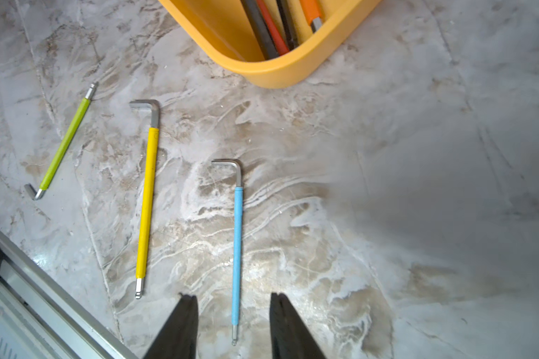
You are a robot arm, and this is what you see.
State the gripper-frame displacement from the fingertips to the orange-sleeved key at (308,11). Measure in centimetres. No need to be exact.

right: 5 cm, then up: 11 cm, then forward: 15 cm

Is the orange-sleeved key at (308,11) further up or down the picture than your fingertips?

up

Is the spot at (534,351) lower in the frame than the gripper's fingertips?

yes

